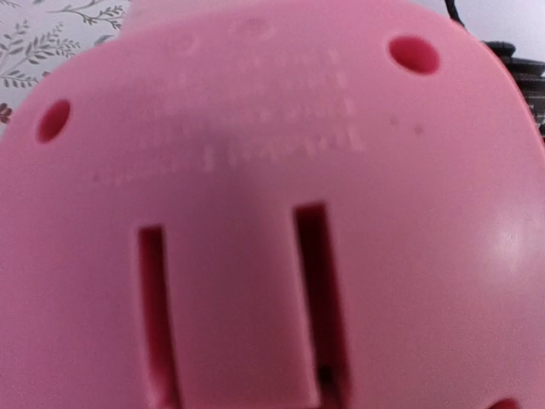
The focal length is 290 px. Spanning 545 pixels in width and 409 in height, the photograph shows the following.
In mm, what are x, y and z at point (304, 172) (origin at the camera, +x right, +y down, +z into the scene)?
(5, -4, 42)

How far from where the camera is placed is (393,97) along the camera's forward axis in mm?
45

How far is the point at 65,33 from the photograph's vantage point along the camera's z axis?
0.555 ft

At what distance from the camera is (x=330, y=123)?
0.04m

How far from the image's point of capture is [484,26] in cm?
41.5

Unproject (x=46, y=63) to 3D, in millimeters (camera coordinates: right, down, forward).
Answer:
(-169, -103, 158)

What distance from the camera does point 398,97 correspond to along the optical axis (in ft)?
0.15

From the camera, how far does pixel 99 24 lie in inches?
7.64

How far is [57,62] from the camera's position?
0.543 feet

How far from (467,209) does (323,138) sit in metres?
0.03

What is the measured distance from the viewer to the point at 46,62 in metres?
0.16

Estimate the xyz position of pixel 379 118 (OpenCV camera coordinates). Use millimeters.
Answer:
(18, -13, 44)

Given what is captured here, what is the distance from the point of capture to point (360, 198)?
41 millimetres
